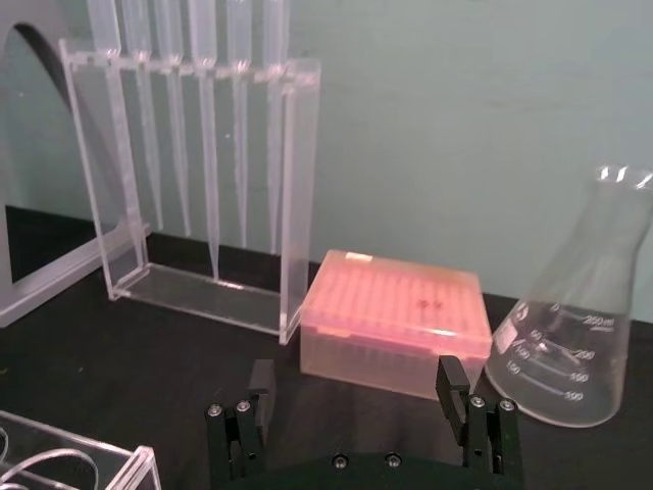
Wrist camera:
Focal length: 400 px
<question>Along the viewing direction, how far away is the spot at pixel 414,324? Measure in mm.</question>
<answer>Roughly 243 millimeters.</answer>
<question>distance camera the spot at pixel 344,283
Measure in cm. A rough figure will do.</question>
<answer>Roughly 28 centimeters.</answer>
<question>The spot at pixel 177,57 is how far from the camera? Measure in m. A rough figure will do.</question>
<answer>Roughly 0.25 meters.</answer>
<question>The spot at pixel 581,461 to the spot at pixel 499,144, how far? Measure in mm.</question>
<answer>Roughly 474 millimeters.</answer>
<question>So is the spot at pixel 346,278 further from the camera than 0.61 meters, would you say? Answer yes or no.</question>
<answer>No.</answer>
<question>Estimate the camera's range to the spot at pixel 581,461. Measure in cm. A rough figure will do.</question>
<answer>Roughly 23 centimeters.</answer>
